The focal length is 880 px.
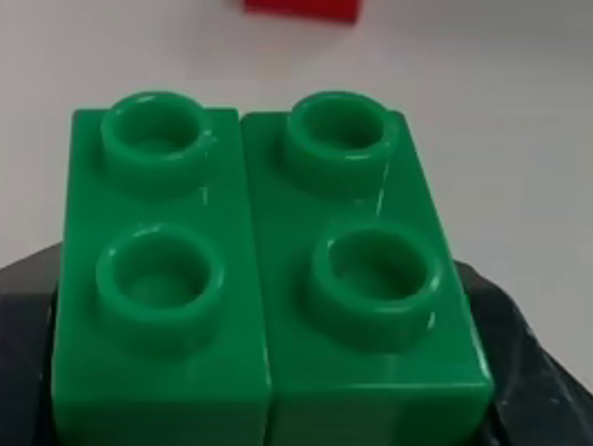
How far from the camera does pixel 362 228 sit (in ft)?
0.234

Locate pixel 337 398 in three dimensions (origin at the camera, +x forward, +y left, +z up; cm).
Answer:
(6.5, -0.3, -1.3)

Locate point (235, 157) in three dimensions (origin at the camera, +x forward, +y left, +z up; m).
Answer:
(0.078, 0.006, 0.006)

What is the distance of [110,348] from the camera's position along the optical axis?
64 millimetres

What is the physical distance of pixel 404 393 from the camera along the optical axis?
66 mm

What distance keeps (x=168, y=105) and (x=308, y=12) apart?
6.22 inches

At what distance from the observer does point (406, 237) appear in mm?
71

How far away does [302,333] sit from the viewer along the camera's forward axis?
6.7 centimetres

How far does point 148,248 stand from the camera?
6.8 centimetres

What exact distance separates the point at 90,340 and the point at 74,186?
0.052 ft

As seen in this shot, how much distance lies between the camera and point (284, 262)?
7.2 centimetres

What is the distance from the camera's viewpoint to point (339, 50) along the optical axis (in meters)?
0.220

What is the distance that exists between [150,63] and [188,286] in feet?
0.504

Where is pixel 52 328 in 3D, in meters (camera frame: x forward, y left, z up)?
(0.073, 0.021, -0.009)

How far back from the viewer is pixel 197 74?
210 millimetres
